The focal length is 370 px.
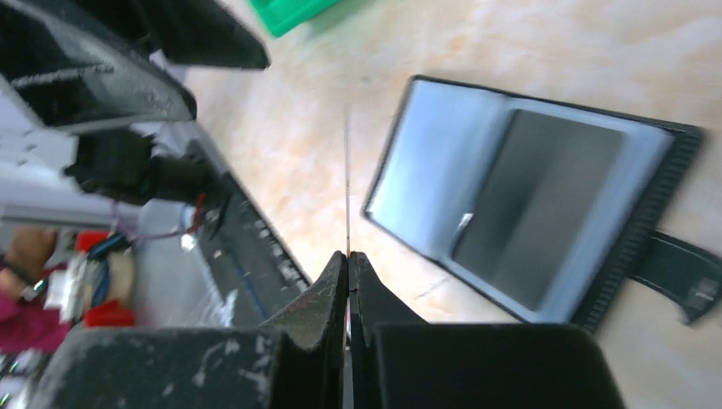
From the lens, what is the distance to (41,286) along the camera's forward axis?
46.24 inches

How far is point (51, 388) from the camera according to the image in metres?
0.031

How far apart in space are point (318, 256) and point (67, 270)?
4.342ft

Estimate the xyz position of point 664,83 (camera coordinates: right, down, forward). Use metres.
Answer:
(0.123, -0.050, 0.148)

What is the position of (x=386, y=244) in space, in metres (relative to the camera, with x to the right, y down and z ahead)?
(0.017, 0.026, 0.253)

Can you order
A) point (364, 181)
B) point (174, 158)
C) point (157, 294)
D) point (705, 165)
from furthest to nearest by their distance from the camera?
point (157, 294), point (174, 158), point (364, 181), point (705, 165)

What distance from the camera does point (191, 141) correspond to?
0.581 meters

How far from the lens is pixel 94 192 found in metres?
0.415

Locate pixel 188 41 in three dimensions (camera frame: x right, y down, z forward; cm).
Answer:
(-8.5, -8.1, 17.9)

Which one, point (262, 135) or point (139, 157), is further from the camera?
point (139, 157)

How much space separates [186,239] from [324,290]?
19.94 inches

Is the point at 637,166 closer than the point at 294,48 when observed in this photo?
Yes

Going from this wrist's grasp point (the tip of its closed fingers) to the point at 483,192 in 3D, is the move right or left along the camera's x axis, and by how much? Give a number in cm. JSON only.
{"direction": "right", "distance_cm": 6.7}

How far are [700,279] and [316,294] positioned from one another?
13.9 cm

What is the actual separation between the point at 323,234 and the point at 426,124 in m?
0.132

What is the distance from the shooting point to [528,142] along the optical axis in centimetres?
17.6

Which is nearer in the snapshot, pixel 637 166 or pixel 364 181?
pixel 637 166

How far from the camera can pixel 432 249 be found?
0.210 meters

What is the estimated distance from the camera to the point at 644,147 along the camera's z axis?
0.144 m

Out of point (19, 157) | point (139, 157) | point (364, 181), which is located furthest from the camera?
point (139, 157)

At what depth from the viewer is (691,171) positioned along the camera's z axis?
0.138 m

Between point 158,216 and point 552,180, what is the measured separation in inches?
26.80

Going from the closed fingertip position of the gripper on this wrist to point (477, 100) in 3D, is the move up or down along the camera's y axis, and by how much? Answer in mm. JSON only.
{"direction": "up", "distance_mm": 78}

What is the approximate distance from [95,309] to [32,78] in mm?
678

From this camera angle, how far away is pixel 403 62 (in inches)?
10.23

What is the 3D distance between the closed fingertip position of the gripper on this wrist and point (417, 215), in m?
0.082

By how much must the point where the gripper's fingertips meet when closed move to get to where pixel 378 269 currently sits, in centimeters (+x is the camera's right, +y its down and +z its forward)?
(1.6, 2.3, 10.6)
